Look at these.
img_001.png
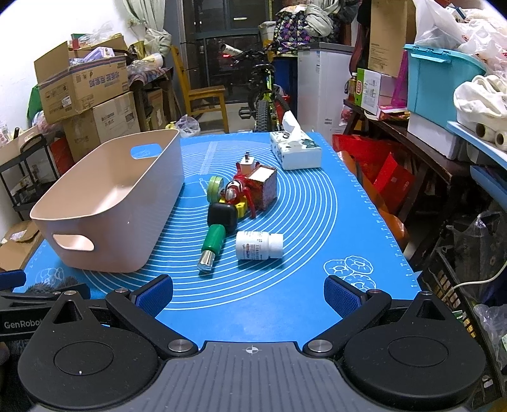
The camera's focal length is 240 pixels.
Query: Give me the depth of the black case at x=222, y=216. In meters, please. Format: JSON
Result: {"value_m": 0.36}
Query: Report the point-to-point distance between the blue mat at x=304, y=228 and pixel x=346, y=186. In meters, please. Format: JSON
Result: {"value_m": 0.17}
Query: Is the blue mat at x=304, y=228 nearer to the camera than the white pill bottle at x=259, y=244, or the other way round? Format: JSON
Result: {"value": "white pill bottle"}
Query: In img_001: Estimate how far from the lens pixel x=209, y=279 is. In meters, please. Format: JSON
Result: {"value_m": 0.30}
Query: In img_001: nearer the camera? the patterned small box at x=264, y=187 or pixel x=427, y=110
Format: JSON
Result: {"value": "patterned small box at x=264, y=187"}
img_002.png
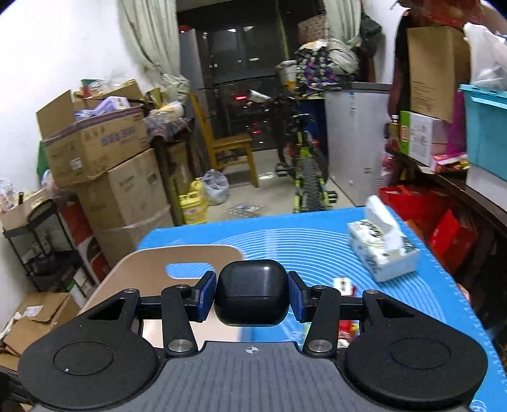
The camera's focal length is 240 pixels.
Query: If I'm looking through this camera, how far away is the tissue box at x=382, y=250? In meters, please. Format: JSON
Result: {"value_m": 0.36}
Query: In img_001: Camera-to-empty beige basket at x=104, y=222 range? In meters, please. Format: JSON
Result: {"value_m": 0.24}
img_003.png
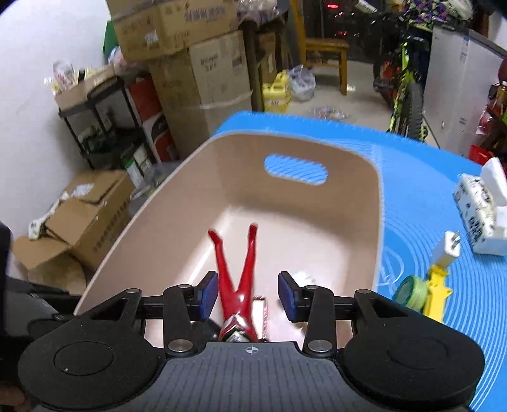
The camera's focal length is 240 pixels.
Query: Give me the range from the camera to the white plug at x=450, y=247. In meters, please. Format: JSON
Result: {"value_m": 0.22}
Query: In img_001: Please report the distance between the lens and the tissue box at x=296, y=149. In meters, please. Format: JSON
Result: {"value_m": 0.49}
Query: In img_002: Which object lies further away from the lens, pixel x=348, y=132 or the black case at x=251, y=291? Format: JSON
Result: {"value": "pixel x=348, y=132"}
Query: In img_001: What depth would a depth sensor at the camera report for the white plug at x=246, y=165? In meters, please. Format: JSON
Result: {"value_m": 0.46}
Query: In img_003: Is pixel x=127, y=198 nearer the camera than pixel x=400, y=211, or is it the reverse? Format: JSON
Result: {"value": "pixel x=400, y=211"}
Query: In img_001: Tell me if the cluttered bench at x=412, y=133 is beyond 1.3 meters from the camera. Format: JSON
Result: {"value": false}
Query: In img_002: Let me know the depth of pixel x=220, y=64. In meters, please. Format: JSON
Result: {"value_m": 2.65}
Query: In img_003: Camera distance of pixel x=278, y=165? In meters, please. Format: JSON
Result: {"value_m": 0.41}
